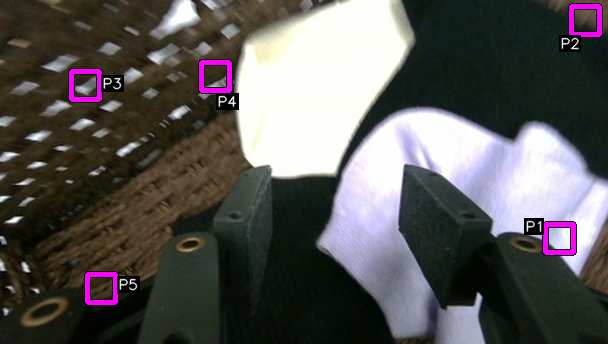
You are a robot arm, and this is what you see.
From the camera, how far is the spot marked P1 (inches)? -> 4.1 inches
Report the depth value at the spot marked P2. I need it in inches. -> 5.9 inches
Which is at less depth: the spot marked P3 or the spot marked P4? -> the spot marked P3
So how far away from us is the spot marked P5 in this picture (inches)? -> 5.9 inches
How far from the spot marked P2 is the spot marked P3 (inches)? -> 8.8 inches
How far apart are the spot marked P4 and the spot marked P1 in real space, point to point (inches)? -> 5.9 inches
